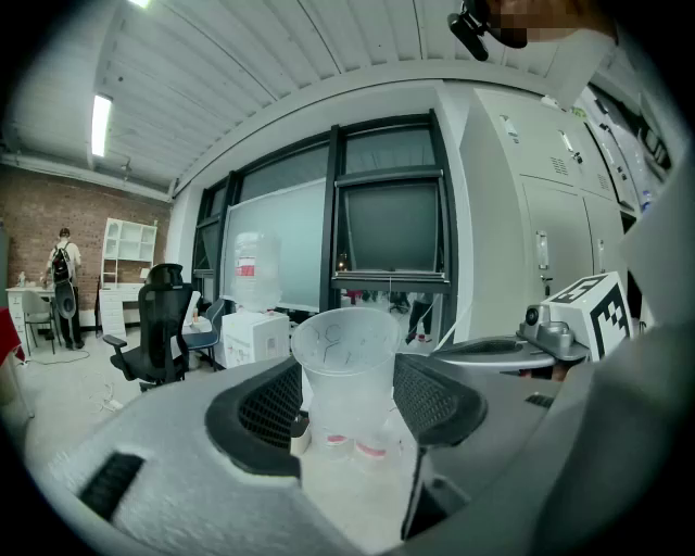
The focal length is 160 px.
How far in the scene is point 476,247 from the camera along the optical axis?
2.151 ft

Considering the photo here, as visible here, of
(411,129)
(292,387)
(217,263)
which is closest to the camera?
(292,387)

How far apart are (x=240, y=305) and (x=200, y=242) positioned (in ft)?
7.99

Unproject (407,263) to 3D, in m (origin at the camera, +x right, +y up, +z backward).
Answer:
(0.490, 0.103, -1.265)

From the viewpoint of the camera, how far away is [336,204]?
127.5 centimetres

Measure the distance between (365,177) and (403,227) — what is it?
49.8 centimetres

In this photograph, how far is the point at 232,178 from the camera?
1931 mm

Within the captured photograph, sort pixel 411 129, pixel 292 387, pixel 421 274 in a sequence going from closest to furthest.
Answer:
pixel 292 387 → pixel 421 274 → pixel 411 129

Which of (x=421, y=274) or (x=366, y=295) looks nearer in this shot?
(x=421, y=274)

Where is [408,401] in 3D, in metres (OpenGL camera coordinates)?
(0.034, -0.069, -0.075)

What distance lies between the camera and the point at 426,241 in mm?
1208

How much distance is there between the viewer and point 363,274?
1182 millimetres

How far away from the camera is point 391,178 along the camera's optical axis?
3.623 feet

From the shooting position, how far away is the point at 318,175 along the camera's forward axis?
4.985 ft

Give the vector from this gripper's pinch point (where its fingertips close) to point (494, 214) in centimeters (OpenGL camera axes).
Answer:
(53.1, 27.8, -34.5)

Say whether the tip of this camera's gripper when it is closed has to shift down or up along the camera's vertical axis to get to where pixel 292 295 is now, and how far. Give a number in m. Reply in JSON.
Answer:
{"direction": "down", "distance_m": 0.133}

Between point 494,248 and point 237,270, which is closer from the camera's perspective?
point 494,248

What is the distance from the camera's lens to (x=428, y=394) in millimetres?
63

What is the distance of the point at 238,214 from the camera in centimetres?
187.3

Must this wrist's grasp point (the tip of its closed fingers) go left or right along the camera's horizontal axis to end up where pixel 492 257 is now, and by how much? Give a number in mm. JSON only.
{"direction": "right", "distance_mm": 543}

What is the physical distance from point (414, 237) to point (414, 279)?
39.0cm

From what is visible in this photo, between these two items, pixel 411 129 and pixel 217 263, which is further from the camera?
pixel 217 263

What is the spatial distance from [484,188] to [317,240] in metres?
1.22

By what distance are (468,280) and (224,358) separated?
7.068 ft

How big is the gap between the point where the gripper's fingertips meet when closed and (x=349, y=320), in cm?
2.3

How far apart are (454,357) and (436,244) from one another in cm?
127.2

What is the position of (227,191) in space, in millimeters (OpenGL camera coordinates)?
(-1705, 1214, -1892)
